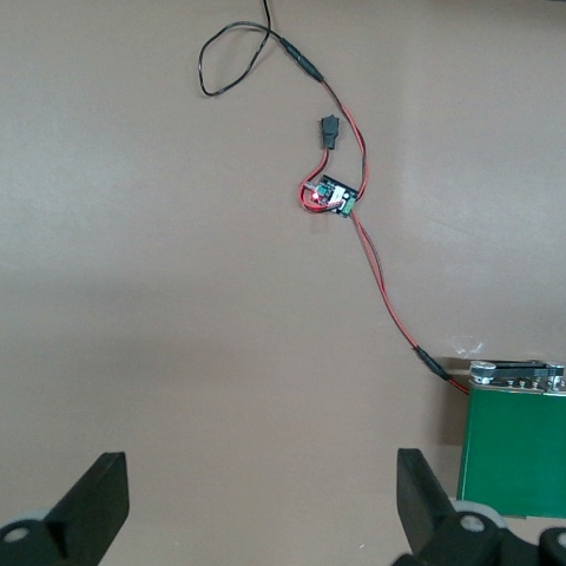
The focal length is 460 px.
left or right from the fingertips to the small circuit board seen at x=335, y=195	right
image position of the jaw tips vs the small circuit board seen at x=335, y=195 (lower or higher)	lower
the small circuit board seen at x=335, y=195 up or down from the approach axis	up
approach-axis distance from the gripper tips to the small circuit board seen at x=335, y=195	0.40 meters
